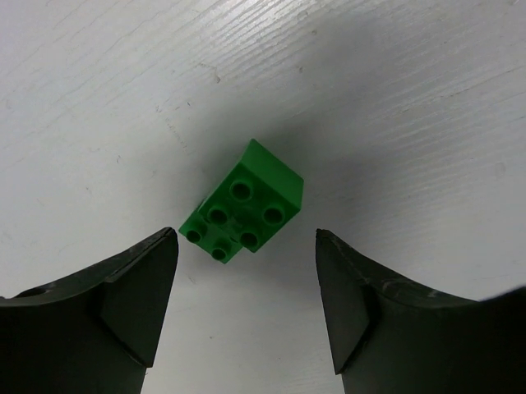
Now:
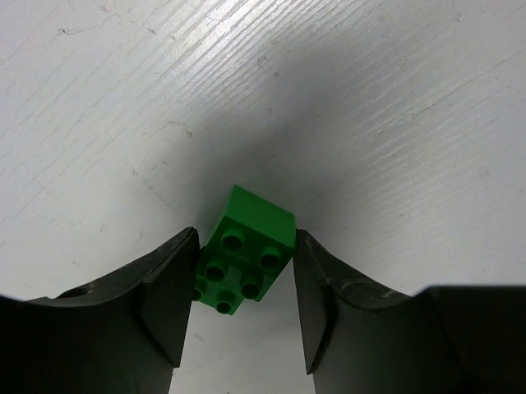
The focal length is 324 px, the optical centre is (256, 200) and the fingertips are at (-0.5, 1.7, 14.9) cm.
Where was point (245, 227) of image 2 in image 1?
[256, 178]
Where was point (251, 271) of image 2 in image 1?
[253, 221]
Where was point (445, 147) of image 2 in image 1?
[468, 136]
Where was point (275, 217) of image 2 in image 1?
[286, 175]
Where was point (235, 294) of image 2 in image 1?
[232, 244]
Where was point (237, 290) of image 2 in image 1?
[236, 238]
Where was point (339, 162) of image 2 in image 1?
[358, 133]
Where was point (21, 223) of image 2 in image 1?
[43, 141]
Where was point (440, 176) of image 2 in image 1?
[455, 164]
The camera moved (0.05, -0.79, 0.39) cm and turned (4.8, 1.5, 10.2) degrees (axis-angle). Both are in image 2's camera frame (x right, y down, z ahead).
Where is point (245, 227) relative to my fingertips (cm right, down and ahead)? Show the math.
In image 1: (256, 178)
Lens distortion: small
With the camera's turn undone = (256, 178) rotated by (-4.8, -1.5, -10.2) degrees = (246, 206)
Disparity in y = 206 - 227 = -21 px
Pixels from centre = 206 - 200 = 6 px
Depth = (focal length * move down - pixels from centre * move ahead) / disparity = (324 * (-0.79) - 6 * 0.39) / (-21) = (-255.96 - 2.34) / (-21) = -258.3 / (-21) = 12.3 cm
Right of the camera = (x - centre x) * depth / focal length = (245 - 256) * 12.3 / 324 = -0.4 cm
Down from the camera = (y - centre y) * depth / focal length = (227 - 200) * 12.3 / 324 = 1.0 cm
From the fingertips = (right, down, depth) - fingertips = (-0.4, 1.0, 12.3) - (-0.5, 1.7, 14.9) = (0.1, -0.7, -2.6) cm
If I closed now, would that point be between the fingertips? no
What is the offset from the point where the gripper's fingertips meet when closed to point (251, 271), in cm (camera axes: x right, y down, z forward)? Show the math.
In image 1: (253, 221)
Lens distortion: small
With the camera's turn undone = (253, 221) rotated by (-4.8, -1.5, -10.2) degrees = (251, 249)
Disparity in y = 249 - 271 = -22 px
Pixels from centre = 249 - 200 = 49 px
Depth = (focal length * move down - pixels from centre * move ahead) / disparity = (324 * (-0.79) - 49 * 0.39) / (-22) = (-255.96 - 19.11) / (-22) = -275.07 / (-22) = 12.5 cm
Right of the camera = (x - centre x) * depth / focal length = (251 - 256) * 12.5 / 324 = -0.2 cm
Down from the camera = (y - centre y) * depth / focal length = (271 - 200) * 12.5 / 324 = 2.7 cm
From the fingertips = (right, down, depth) - fingertips = (-0.2, 2.7, 12.5) - (-0.5, 1.7, 14.9) = (0.3, 1.0, -2.4) cm
If I closed now, would that point be between the fingertips? maybe
